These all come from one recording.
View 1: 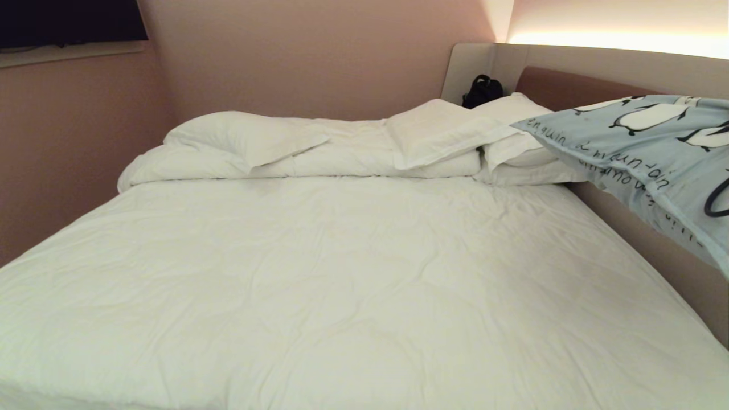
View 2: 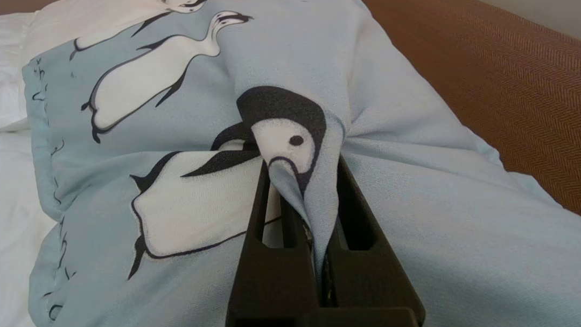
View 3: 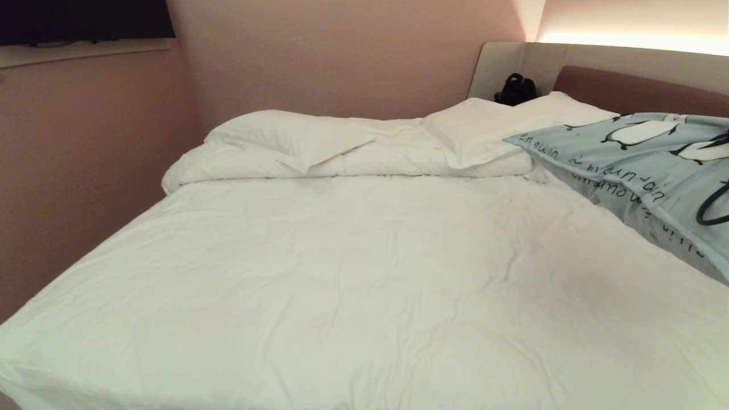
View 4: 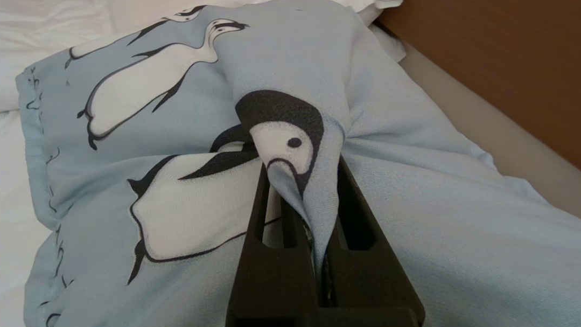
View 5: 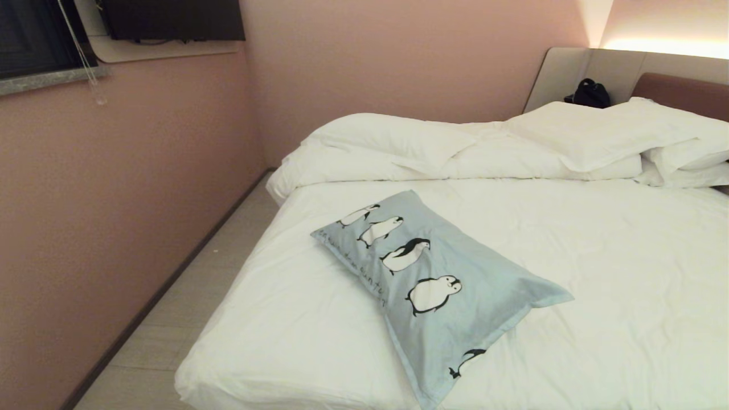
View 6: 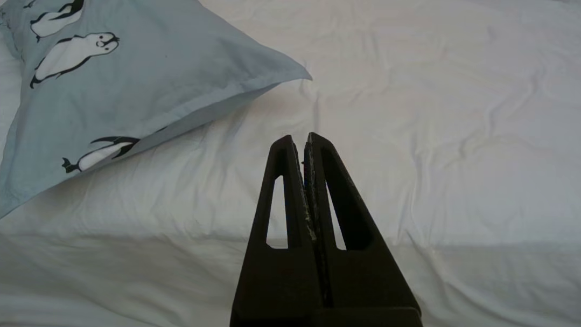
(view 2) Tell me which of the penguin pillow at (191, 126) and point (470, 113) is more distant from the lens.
point (470, 113)
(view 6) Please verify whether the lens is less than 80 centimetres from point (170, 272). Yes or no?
yes
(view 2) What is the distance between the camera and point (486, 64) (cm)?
46.3
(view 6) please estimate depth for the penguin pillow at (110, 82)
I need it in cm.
39.0
